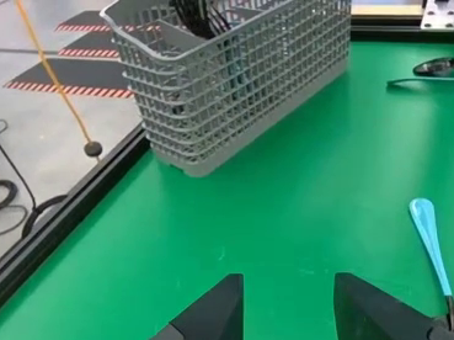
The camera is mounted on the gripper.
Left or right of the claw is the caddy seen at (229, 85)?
left
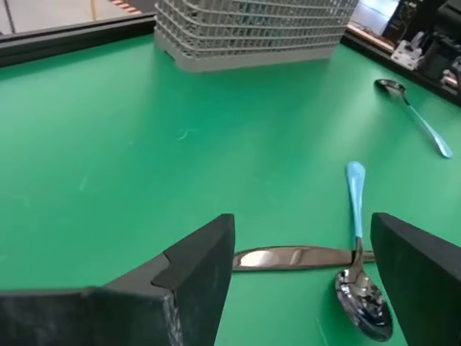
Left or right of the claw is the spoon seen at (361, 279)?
right
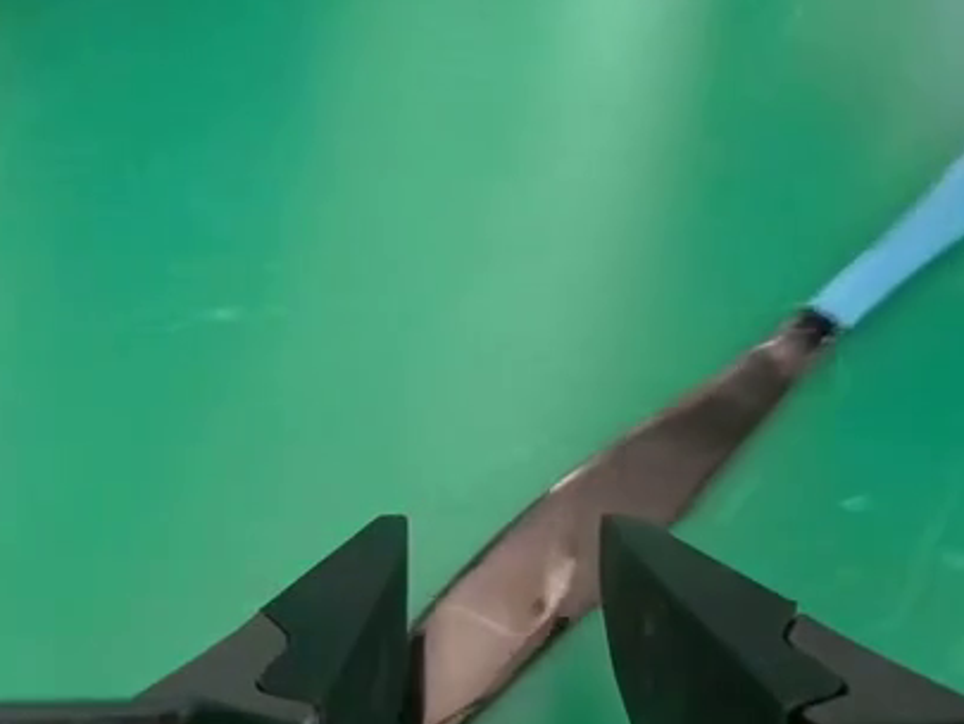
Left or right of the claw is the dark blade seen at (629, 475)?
right
